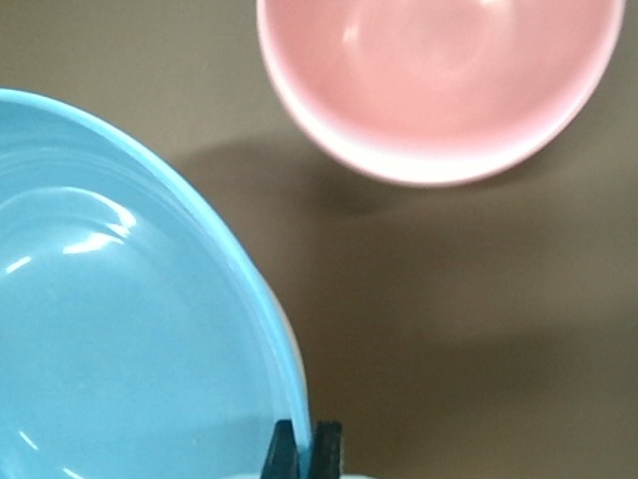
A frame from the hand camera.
Has the spot at pixel <595, 362> got more than 11 cm of space between it and the camera?
yes
From where this photo was taken, how far away is the spot at pixel <512, 109>, in centimeters? No need to be exact.
approx. 23 cm
Report the depth difference of the spot at pixel <495, 197> with respect to the spot at pixel <196, 239>. Give it in centimeters. No need to be exact.
approx. 9 cm
How far is the spot at pixel <112, 288> away from the spot at pixel <45, 36>, in centimeters? No need to be exact.
approx. 17 cm
